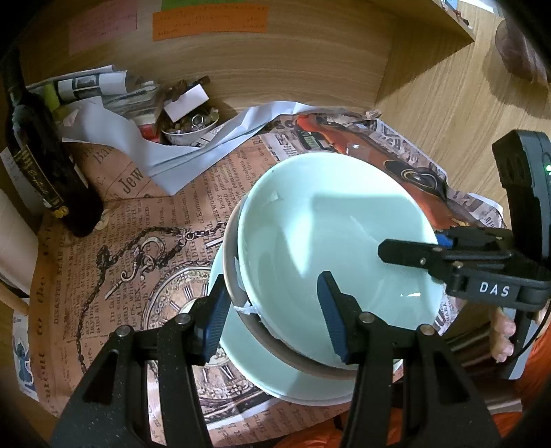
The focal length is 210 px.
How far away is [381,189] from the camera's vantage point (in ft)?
0.456

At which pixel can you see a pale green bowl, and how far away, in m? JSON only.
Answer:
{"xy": [330, 241], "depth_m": 0.148}

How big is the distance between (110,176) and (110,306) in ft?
0.564

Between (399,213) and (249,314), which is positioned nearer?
(249,314)

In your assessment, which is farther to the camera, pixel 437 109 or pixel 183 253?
pixel 437 109

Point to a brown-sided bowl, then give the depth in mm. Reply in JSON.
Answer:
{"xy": [237, 300], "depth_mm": 94}

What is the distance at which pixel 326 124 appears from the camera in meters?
0.440

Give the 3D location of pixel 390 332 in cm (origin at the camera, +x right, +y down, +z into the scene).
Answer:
(4.2, 3.9, 6.1)

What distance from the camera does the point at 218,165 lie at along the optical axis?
304mm

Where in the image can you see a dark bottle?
[45,165]

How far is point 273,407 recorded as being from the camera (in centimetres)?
11.6

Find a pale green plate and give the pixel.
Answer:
(261, 362)

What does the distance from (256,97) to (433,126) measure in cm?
39.1

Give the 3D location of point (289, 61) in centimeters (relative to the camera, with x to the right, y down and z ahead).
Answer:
(2.9, -32.8, 32.8)

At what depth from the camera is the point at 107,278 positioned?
6.71 inches

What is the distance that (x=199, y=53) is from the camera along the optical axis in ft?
0.865

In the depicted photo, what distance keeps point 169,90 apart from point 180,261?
26.4cm

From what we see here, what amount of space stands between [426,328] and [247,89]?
445mm

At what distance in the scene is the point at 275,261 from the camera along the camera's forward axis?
0.128m

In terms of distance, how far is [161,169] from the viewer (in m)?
0.268

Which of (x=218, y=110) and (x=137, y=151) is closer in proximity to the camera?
(x=137, y=151)
